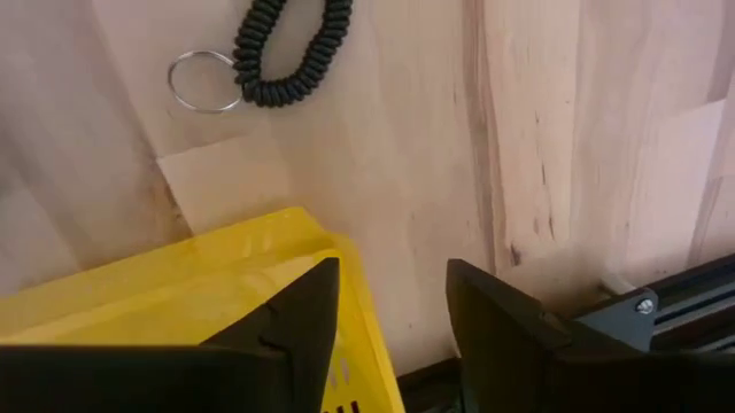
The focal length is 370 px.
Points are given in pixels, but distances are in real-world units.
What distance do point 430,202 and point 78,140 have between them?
145 mm

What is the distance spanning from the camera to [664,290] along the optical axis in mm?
247

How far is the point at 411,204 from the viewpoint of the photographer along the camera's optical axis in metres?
0.180

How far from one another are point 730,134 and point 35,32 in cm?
33.0

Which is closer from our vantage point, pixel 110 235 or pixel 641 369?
pixel 641 369

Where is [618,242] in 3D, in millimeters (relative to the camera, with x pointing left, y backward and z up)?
(-155, -227, -19)

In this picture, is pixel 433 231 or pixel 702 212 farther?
pixel 702 212

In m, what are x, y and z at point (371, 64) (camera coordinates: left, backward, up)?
(-0.002, -0.148, 0.058)

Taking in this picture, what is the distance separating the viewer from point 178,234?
0.158 metres

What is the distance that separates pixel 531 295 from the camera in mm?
226

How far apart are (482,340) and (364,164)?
0.100 meters

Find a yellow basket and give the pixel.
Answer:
(172, 299)

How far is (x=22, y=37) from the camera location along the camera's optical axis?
11.8 cm

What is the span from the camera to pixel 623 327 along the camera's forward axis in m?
0.222

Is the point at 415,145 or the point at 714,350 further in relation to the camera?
the point at 714,350

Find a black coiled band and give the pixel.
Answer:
(292,52)

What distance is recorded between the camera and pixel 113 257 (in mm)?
155

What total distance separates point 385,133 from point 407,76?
0.025 metres

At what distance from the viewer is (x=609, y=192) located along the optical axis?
20.8cm
